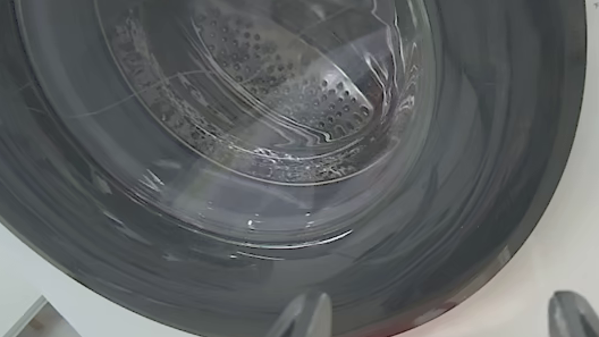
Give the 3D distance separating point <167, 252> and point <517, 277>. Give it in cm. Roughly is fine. 32 centimetres
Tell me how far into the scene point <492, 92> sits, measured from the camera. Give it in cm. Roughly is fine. 40 centimetres
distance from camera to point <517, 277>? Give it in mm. 480 millimetres
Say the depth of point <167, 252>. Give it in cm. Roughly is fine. 55 centimetres
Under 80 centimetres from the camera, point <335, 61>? yes
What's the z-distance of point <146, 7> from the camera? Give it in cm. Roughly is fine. 52 centimetres
